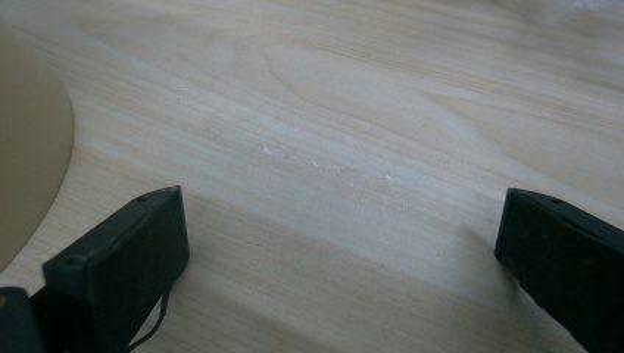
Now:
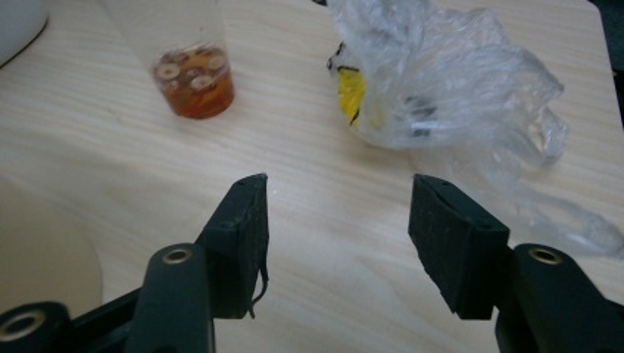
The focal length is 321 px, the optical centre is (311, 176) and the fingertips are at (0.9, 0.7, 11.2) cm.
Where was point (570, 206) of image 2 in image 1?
out of view
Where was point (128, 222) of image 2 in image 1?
[109, 57]
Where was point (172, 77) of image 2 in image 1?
out of view
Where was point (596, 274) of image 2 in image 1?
out of view
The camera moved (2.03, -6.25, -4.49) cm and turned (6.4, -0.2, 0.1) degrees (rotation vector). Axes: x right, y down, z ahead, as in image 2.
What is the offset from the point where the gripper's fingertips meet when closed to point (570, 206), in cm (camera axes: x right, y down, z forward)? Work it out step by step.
In image 1: out of view, so can't triangulate
Estimated depth ≈ 19.0 cm
Right of the camera ≈ 15.5 cm
Down from the camera ≈ 1.8 cm
From the fingertips = (right, down, depth) - fingertips = (15.5, 1.8, 19.0) - (0.9, 0.7, 11.2) = (14.6, 1.1, 7.8) cm
Is that point where the fingertips would close? no
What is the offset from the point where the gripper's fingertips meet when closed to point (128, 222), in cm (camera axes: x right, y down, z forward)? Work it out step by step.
In image 1: (109, 57)
Lens distortion: small
Corrected for the turn = (109, 57) rotated by (-6.4, 0.2, -0.1) degrees = (117, 97)
Disparity in y = 97 - 222 = -125 px
Pixels from centre = 97 - 176 = -79 px
Depth = (focal length * move down - pixels from centre * move ahead) / disparity = (321 * (-6.25) - (-79) * (-4.49)) / (-125) = (-2006.25 - 354.71) / (-125) = -2360.96 / (-125) = 18.9 cm
Right of the camera = (x - centre x) * depth / focal length = (128 - 311) * 18.9 / 321 = -10.8 cm
Down from the camera = (y - centre y) * depth / focal length = (222 - 176) * 18.9 / 321 = 2.7 cm
From the fingertips = (right, down, depth) - fingertips = (-10.8, 2.7, 18.9) - (0.9, 0.7, 11.2) = (-11.7, 2.0, 7.7) cm
Is that point where the fingertips would close? no
